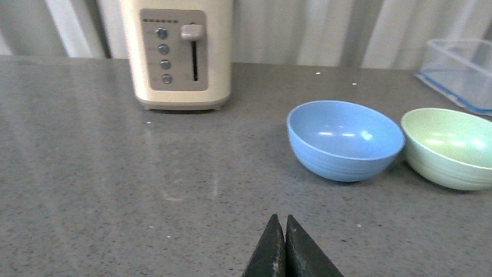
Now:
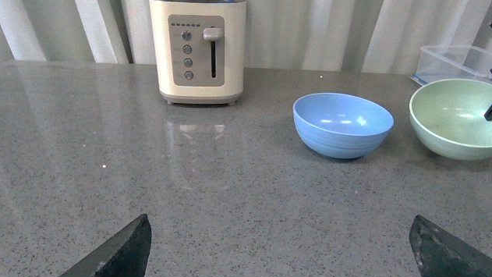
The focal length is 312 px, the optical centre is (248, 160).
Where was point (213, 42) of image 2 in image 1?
[193, 41]
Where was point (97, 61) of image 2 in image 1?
[69, 55]
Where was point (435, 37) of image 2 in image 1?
[443, 29]
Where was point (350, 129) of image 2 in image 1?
[353, 144]
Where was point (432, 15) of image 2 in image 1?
[441, 4]
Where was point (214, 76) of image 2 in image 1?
[195, 80]
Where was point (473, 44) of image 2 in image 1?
[484, 37]
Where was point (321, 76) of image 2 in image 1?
[318, 73]
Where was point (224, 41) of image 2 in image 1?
[206, 40]
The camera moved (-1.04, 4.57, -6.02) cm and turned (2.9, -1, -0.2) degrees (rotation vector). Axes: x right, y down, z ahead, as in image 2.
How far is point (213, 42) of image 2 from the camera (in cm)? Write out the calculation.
Same point in image 1: (193, 41)
Lens distortion: small
With the camera's turn undone = (193, 41) rotated by (-2.9, 1, 0.2) degrees = (200, 59)
Shift in y = 59 - 42 = 17 px
Pixels from centre = 59 - 160 = -101 px
Depth = (focal length * move down - pixels from centre * move ahead) / shift = (312 * 4.57 - (-101) * (-6.02)) / 17 = (1425.84 - 608.02) / 17 = 817.82 / 17 = 48.1 cm
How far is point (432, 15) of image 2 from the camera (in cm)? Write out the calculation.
Same point in image 1: (441, 4)
Lens distortion: small
With the camera's turn undone = (441, 4) rotated by (-2.9, 1, 0.2) degrees = (444, 22)
Shift in x = 444 - 432 = 12 px
Pixels from centre = 444 - 248 = 196 px
Depth = (focal length * move right - pixels from centre * move ahead) / shift = (312 * (-1.04) - 196 * (-6.02)) / 12 = (-324.48 - (-1179.92)) / 12 = 855.44 / 12 = 71.3 cm
